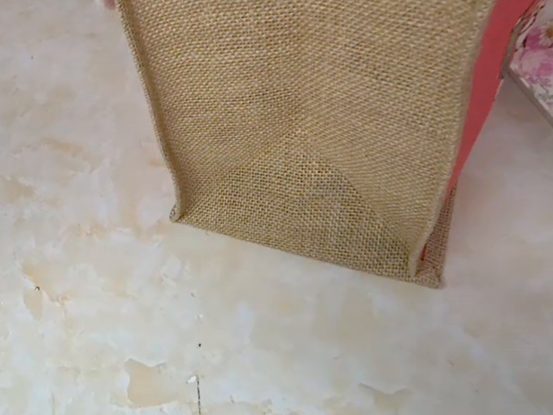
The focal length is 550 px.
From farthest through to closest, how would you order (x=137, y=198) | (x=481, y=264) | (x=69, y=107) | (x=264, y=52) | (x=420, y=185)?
(x=69, y=107) → (x=137, y=198) → (x=481, y=264) → (x=420, y=185) → (x=264, y=52)

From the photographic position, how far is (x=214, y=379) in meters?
0.368

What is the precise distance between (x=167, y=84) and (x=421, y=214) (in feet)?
0.527

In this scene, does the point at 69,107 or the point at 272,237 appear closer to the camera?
the point at 272,237

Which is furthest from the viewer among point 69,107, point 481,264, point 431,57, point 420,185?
point 69,107

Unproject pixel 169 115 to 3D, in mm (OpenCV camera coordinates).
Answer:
(-66, -53, 327)

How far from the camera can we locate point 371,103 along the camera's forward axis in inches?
11.29

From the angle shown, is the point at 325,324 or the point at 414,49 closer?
the point at 414,49

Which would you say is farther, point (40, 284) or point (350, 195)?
point (40, 284)

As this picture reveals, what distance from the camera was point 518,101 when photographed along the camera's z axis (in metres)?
0.451

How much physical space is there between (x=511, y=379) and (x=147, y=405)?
216mm

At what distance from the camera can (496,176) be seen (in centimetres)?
42.4

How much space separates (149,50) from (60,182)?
215 mm

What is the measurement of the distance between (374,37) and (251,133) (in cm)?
11.0

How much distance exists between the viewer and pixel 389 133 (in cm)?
29.8

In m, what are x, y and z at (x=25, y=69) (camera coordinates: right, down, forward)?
(-0.263, -0.136, 0.528)

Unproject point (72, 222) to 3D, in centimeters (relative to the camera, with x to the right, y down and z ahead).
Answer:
(-17.0, 1.2, 43.3)

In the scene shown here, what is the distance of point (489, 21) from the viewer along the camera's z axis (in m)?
0.224

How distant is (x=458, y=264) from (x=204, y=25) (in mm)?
226

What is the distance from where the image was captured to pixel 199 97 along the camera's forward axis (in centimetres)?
31.7

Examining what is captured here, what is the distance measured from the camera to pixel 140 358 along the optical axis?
1.234ft

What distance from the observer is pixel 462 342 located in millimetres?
371

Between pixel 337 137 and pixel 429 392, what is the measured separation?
0.151 m
